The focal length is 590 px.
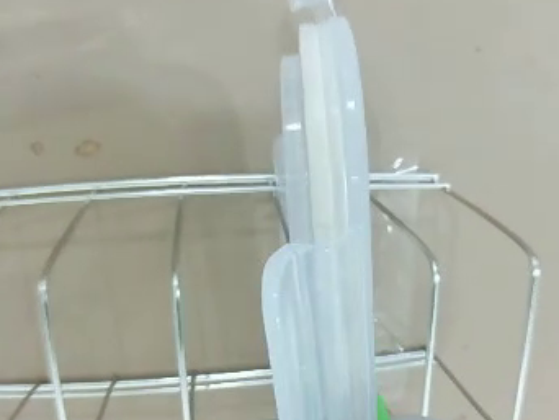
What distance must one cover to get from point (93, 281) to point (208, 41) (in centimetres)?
11.4

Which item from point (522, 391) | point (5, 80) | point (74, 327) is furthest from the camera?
point (522, 391)

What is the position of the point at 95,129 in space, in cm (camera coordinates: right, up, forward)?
(-7.7, 3.4, 24.2)

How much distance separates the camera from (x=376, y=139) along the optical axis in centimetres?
25.5

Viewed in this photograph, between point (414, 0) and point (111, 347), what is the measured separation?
8.06 inches

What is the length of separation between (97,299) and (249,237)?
7.4 centimetres

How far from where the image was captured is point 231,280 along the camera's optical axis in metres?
0.26

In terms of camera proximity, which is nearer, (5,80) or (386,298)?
(5,80)

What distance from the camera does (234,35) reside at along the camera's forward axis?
0.24 m

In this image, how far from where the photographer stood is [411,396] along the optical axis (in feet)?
0.92

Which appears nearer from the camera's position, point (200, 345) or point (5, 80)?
point (5, 80)

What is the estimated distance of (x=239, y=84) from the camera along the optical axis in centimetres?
24.4

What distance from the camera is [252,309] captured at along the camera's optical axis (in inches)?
10.41

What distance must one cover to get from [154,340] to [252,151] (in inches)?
3.78

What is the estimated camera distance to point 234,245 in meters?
0.26

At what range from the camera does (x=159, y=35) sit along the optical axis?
23.7cm

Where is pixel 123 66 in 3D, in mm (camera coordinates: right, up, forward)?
(-65, 60, 238)
